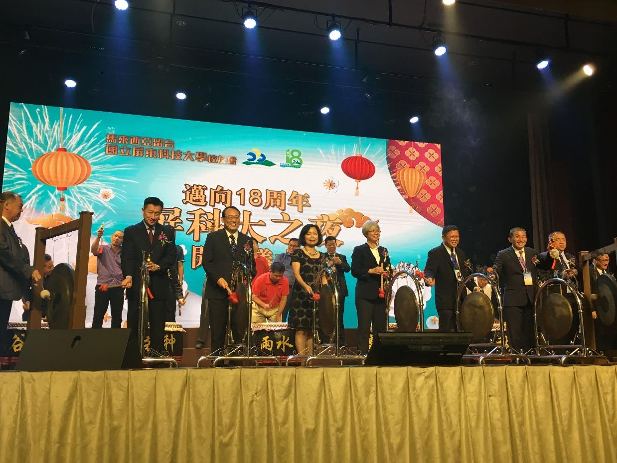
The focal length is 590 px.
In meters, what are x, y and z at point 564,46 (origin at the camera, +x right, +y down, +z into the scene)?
(3.66, -2.64, 8.42)

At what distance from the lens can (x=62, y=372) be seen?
2778mm

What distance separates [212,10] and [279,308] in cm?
390

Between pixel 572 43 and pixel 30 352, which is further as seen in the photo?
pixel 572 43

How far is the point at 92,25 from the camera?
7.18 meters

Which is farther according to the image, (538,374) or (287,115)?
(287,115)

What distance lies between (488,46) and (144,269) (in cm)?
644

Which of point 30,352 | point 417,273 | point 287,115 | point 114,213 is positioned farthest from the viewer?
point 287,115

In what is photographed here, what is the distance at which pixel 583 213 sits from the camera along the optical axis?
877 centimetres

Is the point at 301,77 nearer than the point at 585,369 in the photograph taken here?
No

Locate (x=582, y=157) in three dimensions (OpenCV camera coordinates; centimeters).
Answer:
(409, -110, 880)

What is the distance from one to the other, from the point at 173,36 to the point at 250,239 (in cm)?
447

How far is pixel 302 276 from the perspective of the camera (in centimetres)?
554

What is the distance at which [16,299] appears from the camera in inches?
178

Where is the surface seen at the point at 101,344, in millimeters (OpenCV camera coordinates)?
(-1050, 572, 3004)

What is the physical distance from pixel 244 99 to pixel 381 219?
257 cm

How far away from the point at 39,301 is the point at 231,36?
16.9ft

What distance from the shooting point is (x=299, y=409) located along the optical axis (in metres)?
3.00

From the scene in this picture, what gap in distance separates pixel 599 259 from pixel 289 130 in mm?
4242

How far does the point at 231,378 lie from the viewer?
296cm

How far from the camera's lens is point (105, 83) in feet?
25.7

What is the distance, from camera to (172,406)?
2.87 meters

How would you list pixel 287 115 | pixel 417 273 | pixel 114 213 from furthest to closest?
1. pixel 287 115
2. pixel 114 213
3. pixel 417 273
